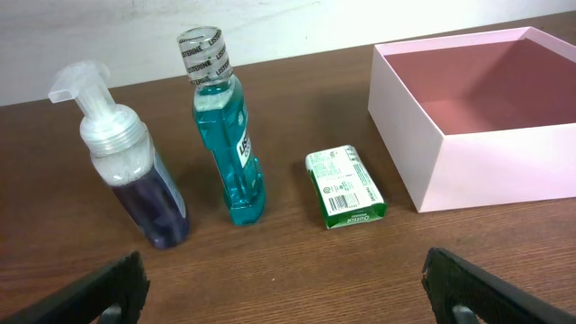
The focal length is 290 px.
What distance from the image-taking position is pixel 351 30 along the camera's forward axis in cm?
57.8

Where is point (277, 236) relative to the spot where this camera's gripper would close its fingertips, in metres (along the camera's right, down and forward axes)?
(-0.011, 0.036, 0.182)

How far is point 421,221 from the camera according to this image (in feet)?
0.893

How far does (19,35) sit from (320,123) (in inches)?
21.56

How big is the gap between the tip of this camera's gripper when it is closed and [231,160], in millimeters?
155

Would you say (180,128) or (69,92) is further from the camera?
(180,128)

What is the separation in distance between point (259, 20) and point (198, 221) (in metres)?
0.409

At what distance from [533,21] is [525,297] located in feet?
2.536

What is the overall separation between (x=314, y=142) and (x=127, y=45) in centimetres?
41.7

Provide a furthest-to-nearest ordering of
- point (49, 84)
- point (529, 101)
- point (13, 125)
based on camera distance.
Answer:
point (49, 84) > point (13, 125) > point (529, 101)

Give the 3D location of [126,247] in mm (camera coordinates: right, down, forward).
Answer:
(-162, 83, 286)

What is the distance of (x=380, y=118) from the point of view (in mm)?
371

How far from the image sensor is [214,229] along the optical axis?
0.292 m

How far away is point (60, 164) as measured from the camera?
403mm

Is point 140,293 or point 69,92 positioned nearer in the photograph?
point 140,293

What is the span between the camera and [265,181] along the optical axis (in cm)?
33.5

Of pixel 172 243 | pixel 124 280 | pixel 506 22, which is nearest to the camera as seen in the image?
pixel 124 280

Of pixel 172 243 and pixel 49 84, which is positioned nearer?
pixel 172 243

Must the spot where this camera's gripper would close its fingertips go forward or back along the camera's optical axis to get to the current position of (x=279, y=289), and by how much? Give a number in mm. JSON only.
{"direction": "forward", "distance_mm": 144}

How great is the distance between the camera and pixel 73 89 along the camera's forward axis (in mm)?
181

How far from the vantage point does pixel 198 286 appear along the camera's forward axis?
0.248 metres

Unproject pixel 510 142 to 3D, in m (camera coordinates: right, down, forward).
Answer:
(0.165, -0.015, 0.217)

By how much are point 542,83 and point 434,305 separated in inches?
14.93

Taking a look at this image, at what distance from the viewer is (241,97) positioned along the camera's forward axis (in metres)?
0.229

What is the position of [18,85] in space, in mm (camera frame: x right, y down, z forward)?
(-521, -147, 554)

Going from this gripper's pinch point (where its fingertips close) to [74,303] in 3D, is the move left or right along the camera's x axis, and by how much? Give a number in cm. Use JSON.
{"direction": "left", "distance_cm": 4.7}

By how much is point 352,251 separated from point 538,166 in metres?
0.168
